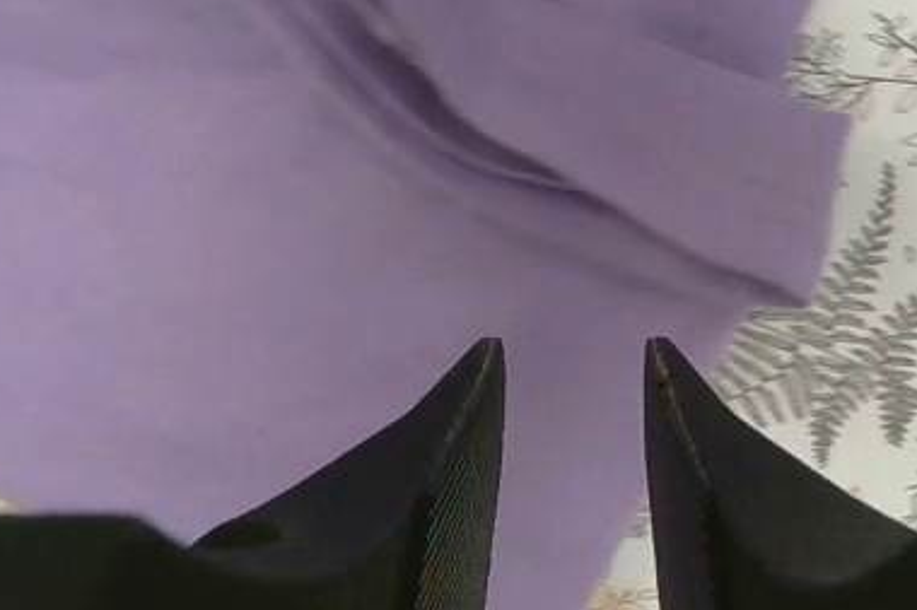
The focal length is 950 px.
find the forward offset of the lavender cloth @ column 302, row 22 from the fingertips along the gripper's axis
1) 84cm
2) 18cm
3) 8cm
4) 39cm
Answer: 3
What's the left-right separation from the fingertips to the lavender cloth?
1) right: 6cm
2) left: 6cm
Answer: 2
